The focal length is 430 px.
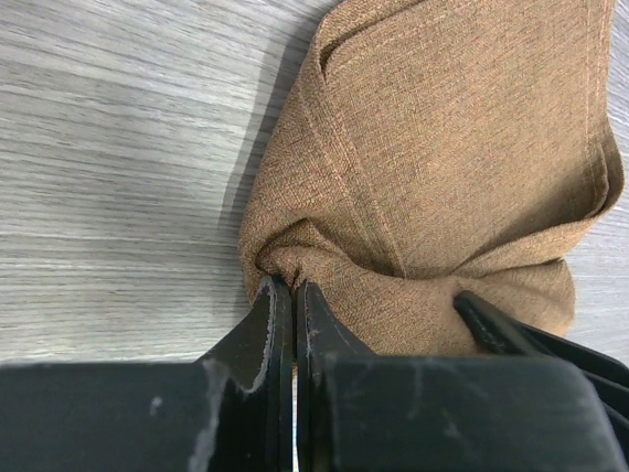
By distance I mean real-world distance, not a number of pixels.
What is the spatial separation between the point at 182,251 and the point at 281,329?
2.32 inches

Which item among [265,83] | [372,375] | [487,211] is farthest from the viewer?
[487,211]

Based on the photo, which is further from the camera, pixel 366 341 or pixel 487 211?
pixel 487 211

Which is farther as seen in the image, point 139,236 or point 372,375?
point 139,236

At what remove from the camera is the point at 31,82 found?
103mm

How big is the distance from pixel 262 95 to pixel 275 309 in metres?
0.069

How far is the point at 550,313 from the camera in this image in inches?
9.66

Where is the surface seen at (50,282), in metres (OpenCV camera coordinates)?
(-0.076, 0.013, 0.121)

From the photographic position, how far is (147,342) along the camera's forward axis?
0.477ft

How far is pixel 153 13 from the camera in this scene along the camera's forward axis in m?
0.112

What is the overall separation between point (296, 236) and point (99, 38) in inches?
3.28

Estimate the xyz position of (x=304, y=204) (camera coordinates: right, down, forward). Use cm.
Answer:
(-0.4, -1.1, 15.0)

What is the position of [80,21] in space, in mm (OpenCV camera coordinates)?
(-58, -53, 104)

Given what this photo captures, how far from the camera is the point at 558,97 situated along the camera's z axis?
0.720 ft

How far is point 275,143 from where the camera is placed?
0.461ft

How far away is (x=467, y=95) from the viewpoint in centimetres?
18.4

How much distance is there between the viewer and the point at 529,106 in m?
0.209

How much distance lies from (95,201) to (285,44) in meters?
0.074

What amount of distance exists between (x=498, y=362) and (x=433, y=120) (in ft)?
0.518

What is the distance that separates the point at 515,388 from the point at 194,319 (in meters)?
0.133

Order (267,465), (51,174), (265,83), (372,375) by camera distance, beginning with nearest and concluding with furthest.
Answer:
(372,375), (267,465), (51,174), (265,83)

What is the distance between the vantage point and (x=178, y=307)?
0.147 meters
